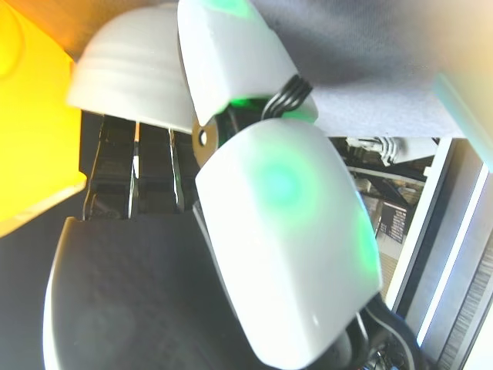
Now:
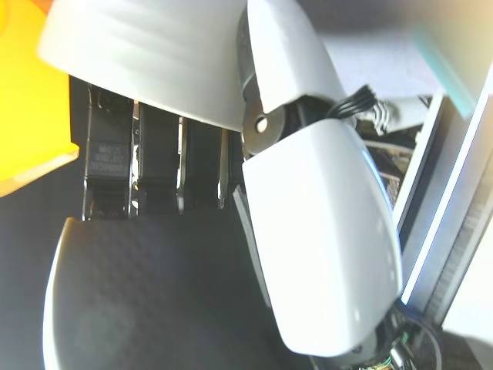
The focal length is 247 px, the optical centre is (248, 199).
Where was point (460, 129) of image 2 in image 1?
[472, 169]
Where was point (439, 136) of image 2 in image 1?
[450, 174]
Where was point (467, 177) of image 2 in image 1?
[482, 219]
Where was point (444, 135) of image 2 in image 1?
[456, 174]
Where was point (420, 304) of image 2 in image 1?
[434, 353]
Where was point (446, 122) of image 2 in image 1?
[457, 161]
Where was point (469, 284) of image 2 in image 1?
[487, 335]
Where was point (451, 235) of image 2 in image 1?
[466, 279]
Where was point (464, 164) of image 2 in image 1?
[478, 205]
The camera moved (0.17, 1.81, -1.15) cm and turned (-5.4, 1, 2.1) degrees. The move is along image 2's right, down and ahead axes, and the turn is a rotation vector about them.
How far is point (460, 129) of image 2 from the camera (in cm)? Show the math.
Same point in image 1: (472, 169)
Lens distortion: too large to triangulate
Estimated depth ≈ 39.0 cm
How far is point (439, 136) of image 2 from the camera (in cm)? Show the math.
Same point in image 1: (450, 174)
Lens distortion: too large to triangulate
Estimated depth ≈ 42.4 cm
